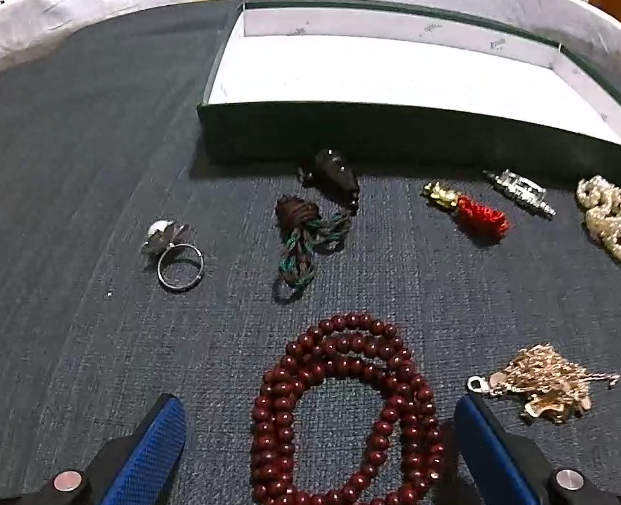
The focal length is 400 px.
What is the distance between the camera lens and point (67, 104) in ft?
0.839

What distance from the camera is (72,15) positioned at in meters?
0.511

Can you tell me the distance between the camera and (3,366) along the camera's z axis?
12.0 cm

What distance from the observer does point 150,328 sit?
0.136 m

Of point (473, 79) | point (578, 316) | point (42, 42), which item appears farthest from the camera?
point (42, 42)

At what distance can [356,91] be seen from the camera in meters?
0.255

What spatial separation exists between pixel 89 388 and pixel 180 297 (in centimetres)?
4.9

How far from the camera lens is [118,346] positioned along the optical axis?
13.0cm

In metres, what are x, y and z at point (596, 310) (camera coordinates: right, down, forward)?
(0.131, 0.023, 0.147)

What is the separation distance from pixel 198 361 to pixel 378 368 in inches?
2.41

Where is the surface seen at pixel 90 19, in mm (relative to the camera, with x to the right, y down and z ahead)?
(-375, -410, 518)

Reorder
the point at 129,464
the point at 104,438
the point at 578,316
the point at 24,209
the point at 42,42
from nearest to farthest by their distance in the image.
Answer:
1. the point at 129,464
2. the point at 104,438
3. the point at 578,316
4. the point at 24,209
5. the point at 42,42

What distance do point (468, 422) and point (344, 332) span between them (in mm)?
55

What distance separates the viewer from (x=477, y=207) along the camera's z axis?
0.549 ft

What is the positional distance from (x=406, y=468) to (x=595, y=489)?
6.1 centimetres

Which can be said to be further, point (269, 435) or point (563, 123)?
point (563, 123)

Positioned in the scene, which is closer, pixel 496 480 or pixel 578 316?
pixel 496 480

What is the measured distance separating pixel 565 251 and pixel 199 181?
0.611 ft

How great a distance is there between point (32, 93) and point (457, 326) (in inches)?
15.30

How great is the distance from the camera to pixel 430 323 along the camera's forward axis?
0.141 m

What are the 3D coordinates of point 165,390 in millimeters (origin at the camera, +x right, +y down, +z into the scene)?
(-49, 45, 121)

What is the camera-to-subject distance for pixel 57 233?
16.6 cm

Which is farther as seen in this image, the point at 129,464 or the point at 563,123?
the point at 563,123
